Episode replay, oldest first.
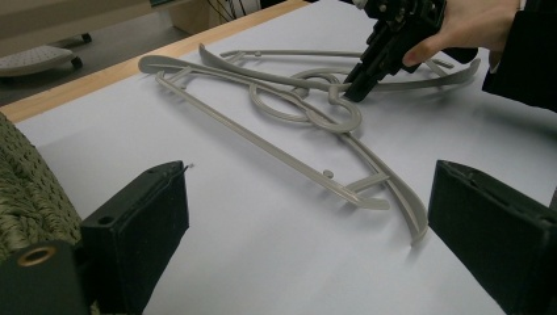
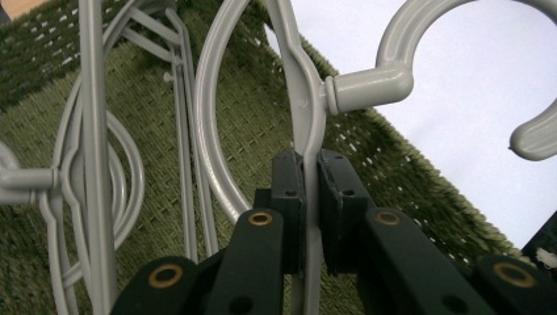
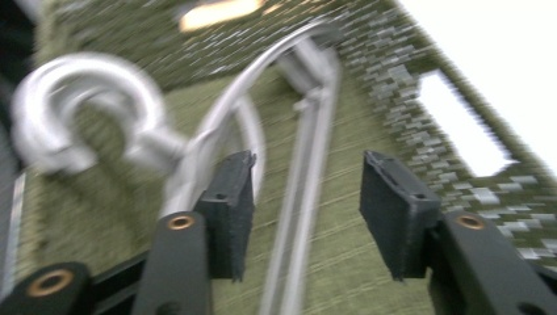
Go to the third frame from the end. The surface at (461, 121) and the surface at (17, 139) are 465mm apart.
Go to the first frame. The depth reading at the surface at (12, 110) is 390mm.
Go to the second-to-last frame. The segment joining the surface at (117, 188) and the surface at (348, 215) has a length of 206mm.
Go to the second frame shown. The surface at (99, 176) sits 95mm from the camera.
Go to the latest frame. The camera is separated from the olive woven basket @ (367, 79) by 288mm.
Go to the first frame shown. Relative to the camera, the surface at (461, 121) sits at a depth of 343mm.
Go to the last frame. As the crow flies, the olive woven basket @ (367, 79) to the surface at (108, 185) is 252mm.
